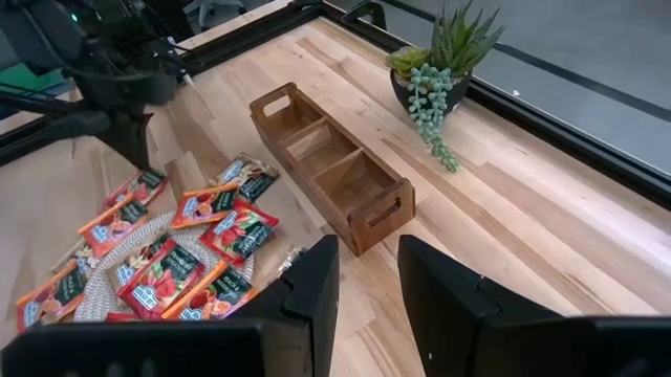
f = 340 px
> camera to point (149,254) distance pls
(Unit: millimetres) Roughly is fine. Don't use digits.
Three hundred seventy-eight millimetres.
> camera to point (532,69) distance pls
(Unit: millimetres) Roughly is fine. Don't use digits.
One thousand eight hundred thirty-five millimetres.
> camera to point (639,122) distance pls
(Unit: millimetres) Roughly is fine. Don't use digits.
One thousand four hundred sixty-eight millimetres.
> camera to point (234,25) distance pls
(Unit: millimetres) Roughly is fine. Don't use digits.
Seven hundred fifty-six millimetres.
> camera to point (470,287) distance pls
(Unit: millimetres) Roughly is fine. Don't use digits.
Sixty-nine millimetres.
> camera to point (251,356) distance pls
(Unit: millimetres) Roughly is fine. Don't use digits.
Thirty-five millimetres.
> Point (379,316) — depth in millimetres? Roughly is fine. Don't use digits.
Three hundred four millimetres.
> Checking: how far is point (639,122) from point (532,69) in millimetres? Roughly is fine. Don't use digits.
Five hundred seventy-six millimetres.
